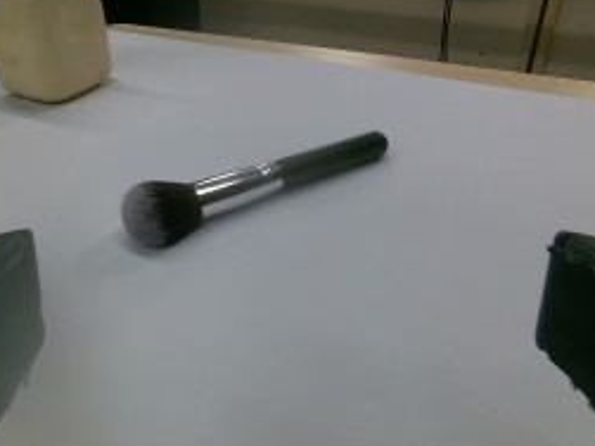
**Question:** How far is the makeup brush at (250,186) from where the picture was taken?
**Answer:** 10.9 inches

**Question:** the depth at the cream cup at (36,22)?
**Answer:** 14.5 inches

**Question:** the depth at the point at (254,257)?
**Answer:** 9.8 inches

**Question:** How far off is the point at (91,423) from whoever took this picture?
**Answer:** 6.9 inches

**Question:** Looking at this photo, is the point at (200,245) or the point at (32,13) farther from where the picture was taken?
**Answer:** the point at (32,13)

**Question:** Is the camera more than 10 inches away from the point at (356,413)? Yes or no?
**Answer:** no

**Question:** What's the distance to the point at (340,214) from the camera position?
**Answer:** 10.9 inches

